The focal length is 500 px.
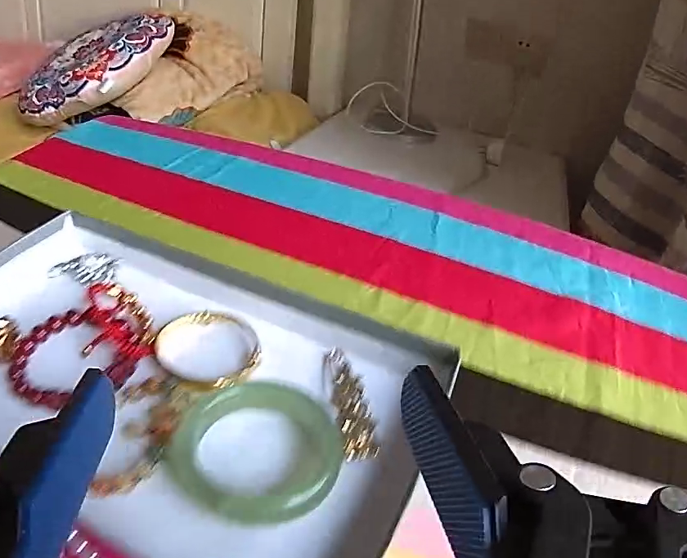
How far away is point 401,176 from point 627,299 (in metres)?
0.506

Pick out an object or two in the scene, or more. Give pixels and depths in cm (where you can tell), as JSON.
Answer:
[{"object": "green jade bangle", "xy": [261, 452]}, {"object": "white nightstand", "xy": [461, 154], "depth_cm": 94.6}, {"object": "striped cloth", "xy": [420, 243], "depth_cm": 40.7}, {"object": "gold bangle", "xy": [209, 345]}, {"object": "dark red bead bracelet", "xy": [48, 358]}, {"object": "red cord bracelet", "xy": [115, 317]}]

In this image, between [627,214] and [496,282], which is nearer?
[496,282]

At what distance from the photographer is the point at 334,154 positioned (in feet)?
2.870

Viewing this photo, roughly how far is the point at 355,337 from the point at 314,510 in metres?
0.105

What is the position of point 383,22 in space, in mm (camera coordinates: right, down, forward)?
(104, -557, 1005)

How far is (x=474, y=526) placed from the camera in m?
0.079

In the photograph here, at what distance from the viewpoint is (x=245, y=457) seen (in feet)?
0.756

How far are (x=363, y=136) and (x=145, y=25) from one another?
19.88 inches

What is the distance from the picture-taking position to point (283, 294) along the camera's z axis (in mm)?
294

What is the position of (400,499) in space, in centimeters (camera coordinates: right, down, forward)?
(2.9, 10.0, 21.3)

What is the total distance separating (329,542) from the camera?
0.202 meters

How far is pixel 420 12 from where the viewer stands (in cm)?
90.7

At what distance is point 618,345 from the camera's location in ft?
1.096

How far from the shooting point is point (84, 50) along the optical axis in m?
0.906

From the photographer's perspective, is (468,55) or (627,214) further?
(468,55)

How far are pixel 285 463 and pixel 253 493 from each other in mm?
23

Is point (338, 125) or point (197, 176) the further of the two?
point (338, 125)
